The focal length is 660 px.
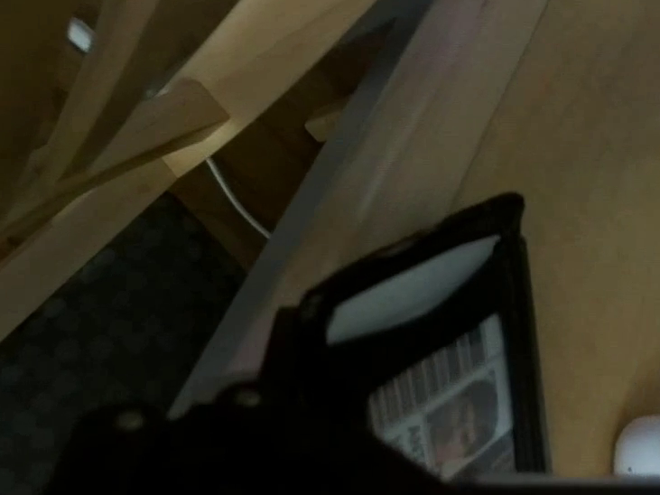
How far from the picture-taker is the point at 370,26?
30.6 centimetres

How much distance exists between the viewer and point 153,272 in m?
0.49

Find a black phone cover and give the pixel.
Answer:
(403,338)

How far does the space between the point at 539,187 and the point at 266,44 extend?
19.1 centimetres

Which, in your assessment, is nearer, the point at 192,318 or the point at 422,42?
the point at 422,42

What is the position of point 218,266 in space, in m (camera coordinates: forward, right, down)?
(0.525, -0.087, 0.015)

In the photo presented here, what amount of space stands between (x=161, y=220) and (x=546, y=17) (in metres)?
0.34

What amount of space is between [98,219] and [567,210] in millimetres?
358

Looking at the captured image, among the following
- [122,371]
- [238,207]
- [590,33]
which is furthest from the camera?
[238,207]

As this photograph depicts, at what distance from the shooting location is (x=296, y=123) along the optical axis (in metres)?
1.18

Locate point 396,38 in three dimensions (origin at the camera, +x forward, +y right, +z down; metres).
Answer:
(0.265, 0.027, -0.084)

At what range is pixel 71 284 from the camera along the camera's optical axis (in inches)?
17.85

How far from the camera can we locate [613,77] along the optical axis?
0.846 ft

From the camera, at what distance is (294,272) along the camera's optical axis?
0.18 meters

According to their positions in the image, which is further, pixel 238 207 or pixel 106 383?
pixel 238 207

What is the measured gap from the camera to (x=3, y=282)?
0.45 metres

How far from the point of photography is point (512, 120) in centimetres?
22.3

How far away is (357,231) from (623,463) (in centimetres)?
13.7
